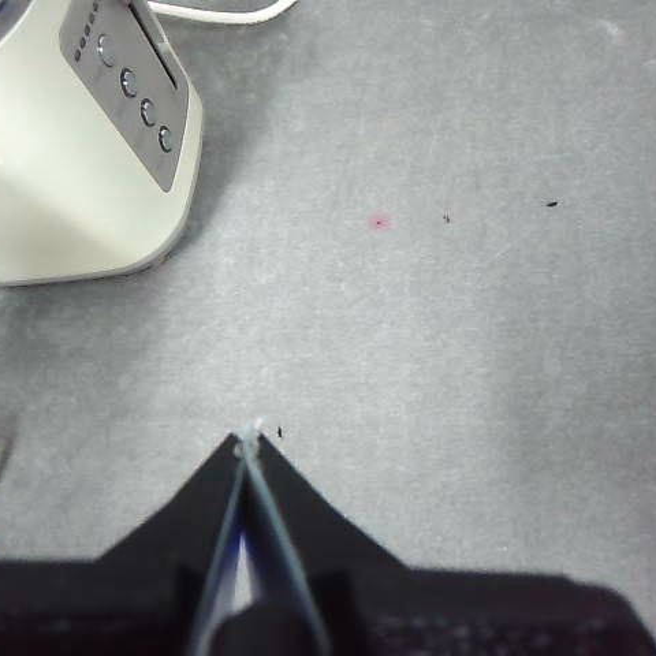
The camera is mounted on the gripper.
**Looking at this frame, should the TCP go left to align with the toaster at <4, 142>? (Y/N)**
Y

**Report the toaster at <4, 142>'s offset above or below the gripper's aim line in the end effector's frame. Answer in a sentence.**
For the arm to point straight at the toaster at <4, 142>, its up/down shift in the gripper frame is 5.0 cm up.

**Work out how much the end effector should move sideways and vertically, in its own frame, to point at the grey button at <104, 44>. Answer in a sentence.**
The sideways and vertical offset from the gripper's axis to the grey button at <104, 44> is 7.0 cm to the left and 9.0 cm up.

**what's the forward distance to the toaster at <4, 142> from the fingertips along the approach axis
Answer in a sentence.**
The axial distance from the jaws to the toaster at <4, 142> is 16.4 cm.

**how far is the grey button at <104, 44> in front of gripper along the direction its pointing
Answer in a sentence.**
For the fingertips to be even with the grey button at <104, 44>, the arm must advance 19.9 cm.

